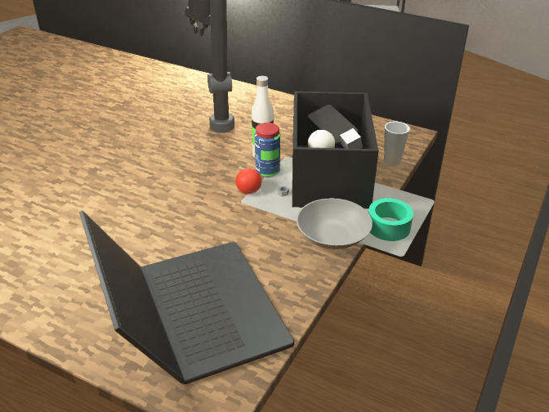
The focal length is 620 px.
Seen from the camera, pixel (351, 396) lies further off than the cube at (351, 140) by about 0.3 m.
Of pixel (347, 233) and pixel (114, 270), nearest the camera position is pixel (114, 270).
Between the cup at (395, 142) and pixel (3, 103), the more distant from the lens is pixel (3, 103).
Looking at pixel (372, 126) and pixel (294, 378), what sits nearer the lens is pixel (372, 126).
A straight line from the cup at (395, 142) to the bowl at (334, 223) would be 0.3 m long.
